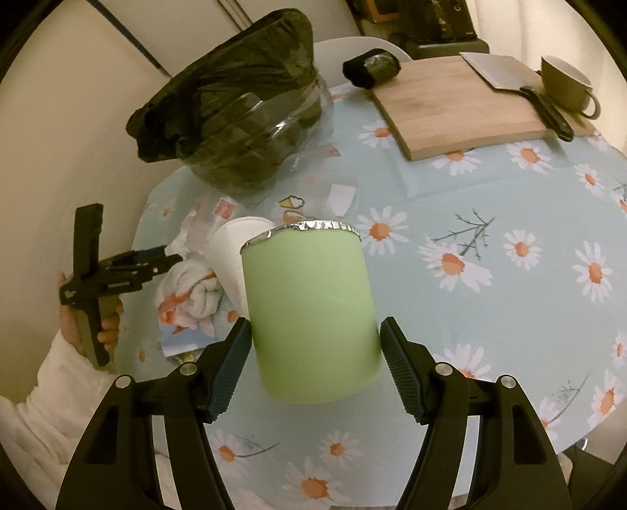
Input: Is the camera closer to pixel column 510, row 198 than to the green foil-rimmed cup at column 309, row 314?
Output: No
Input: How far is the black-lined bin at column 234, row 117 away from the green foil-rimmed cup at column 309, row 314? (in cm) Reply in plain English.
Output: That's roughly 20.4 centimeters.
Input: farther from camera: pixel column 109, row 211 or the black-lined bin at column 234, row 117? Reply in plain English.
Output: Pixel column 109, row 211 is further away.
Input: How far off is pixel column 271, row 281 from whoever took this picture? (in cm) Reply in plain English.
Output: Roughly 10.0 centimeters.
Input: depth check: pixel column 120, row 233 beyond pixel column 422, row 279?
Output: Yes
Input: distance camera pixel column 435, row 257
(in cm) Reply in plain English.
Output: 19.1 centimeters or so.
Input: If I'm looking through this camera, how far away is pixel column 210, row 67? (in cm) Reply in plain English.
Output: The camera is 14.2 centimeters from pixel column 210, row 67.
